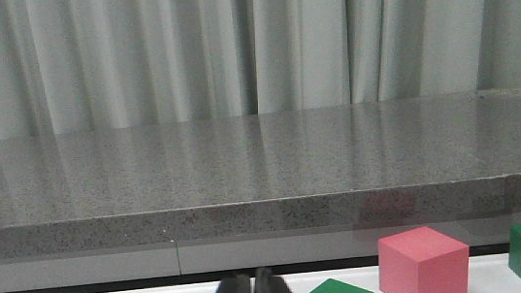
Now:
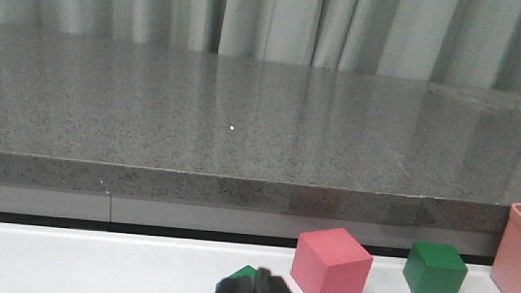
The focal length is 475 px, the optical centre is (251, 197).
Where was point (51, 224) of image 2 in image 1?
[124, 288]
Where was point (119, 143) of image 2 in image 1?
[176, 193]
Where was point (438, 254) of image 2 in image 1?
out of view
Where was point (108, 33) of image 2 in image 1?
[154, 121]
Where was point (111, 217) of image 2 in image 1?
[180, 270]
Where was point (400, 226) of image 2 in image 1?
[489, 215]
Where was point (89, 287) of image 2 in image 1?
out of view
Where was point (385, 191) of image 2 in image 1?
[462, 178]
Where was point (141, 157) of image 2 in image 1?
[198, 200]
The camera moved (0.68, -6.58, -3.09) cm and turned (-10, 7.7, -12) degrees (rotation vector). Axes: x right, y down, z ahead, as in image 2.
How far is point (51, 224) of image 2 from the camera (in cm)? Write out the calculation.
In image 1: (124, 288)
Lens distortion: small
Without the rotation = (124, 288) rotated by (10, -7.7, 12) degrees = (47, 171)
Disparity in y = 171 - 224 = -53 px
Pixels from centre = 171 - 197 = -26 px
Depth = (focal length * move down - pixels from centre * move ahead) / disparity = (475 * (-6.58) - (-26) * (-3.09)) / (-53) = (-3125.5 - 80.34) / (-53) = -3205.84 / (-53) = 60.5 cm
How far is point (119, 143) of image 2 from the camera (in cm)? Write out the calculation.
In image 1: (176, 193)
Lens distortion: small
Without the rotation = (176, 193) rotated by (10, -7.7, 12) degrees = (118, 85)
Disparity in y = 85 - 143 = -58 px
Pixels from centre = 85 - 197 = -112 px
Depth = (focal length * move down - pixels from centre * move ahead) / disparity = (475 * (-6.58) - (-112) * (-3.09)) / (-58) = (-3125.5 - 346.08) / (-58) = -3471.58 / (-58) = 59.9 cm
